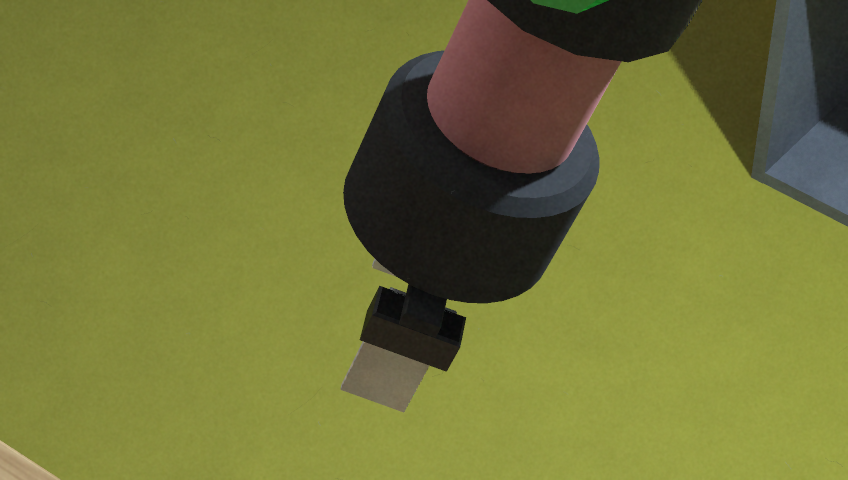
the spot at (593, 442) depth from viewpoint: 1.6m
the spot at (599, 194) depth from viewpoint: 1.8m
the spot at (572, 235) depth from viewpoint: 1.8m
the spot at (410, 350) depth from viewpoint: 0.6m
